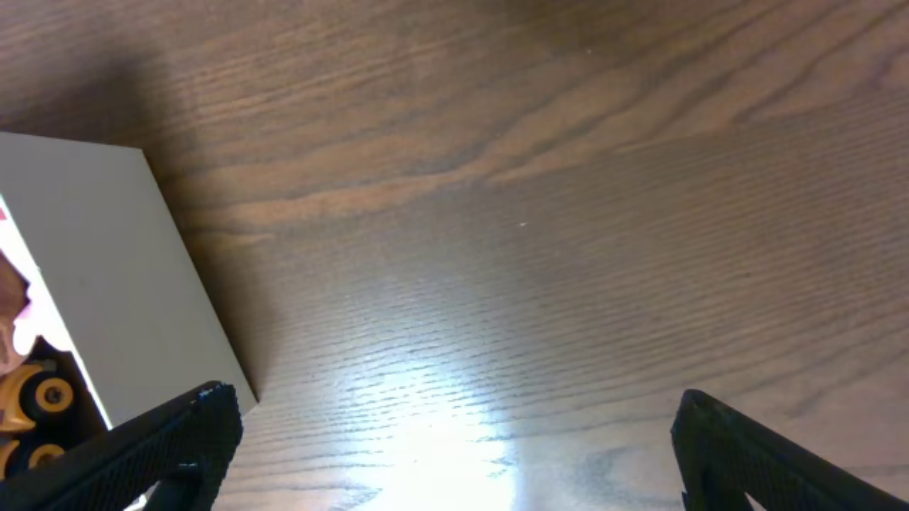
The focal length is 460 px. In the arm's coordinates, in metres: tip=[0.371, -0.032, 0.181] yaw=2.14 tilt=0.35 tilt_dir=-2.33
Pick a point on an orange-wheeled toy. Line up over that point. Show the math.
Orange-wheeled toy: at (34, 398)
Where the gripper would land: (479, 282)
Gap right in the image ≈ -0.271 m
Gap up in the image ≈ -0.071 m
Image right, in the arm's axes = (cos(yaw), sin(yaw)) = (cos(2.14), sin(2.14)) = (-0.539, 0.842)
Image up, in the arm's axes = (-sin(yaw), cos(yaw)) = (-0.842, -0.539)
Move = gap right * image right + gap up * image up = -0.271 * (-0.539, 0.842) + (-0.071) * (-0.842, -0.539) = (0.206, -0.190) m
Goal = tip + move = (0.371, -0.032) + (0.206, -0.190) = (0.577, -0.222) m
Length of the move = sqrt(0.206^2 + (-0.190)^2) = 0.280 m
Already lined up (within 0.02 m)? 0.280 >= 0.02, so no
